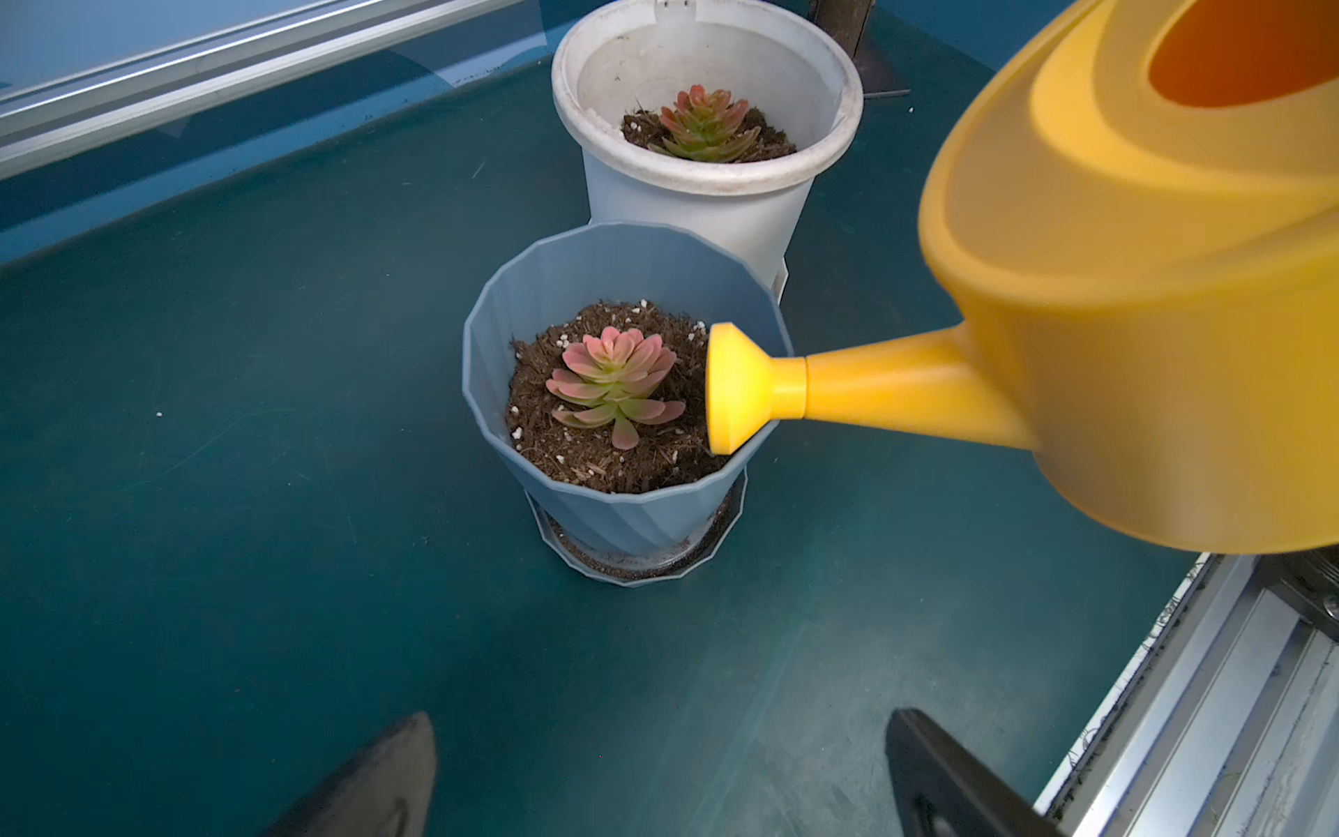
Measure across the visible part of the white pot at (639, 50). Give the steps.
Actual size ≈ 15.0 cm
Edges: (554, 62), (825, 169)
Apparent size = √((825 - 554)² + (169 - 62)²) = 291 px
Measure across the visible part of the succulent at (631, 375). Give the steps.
Actual size ≈ 6.1 cm
Edges: (562, 423), (670, 349)
Apparent size = √((670 - 562)² + (423 - 349)²) = 131 px
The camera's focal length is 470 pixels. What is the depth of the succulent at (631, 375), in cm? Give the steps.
Depth = focal length × actual size / apparent size = 470 × 6.1 / 131 = 21.9 cm
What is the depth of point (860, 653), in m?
0.27
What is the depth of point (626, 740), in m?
0.24
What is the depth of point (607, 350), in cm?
21.8
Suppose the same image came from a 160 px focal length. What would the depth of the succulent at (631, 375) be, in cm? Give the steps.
Depth = focal length × actual size / apparent size = 160 × 6.1 / 131 = 7.5 cm
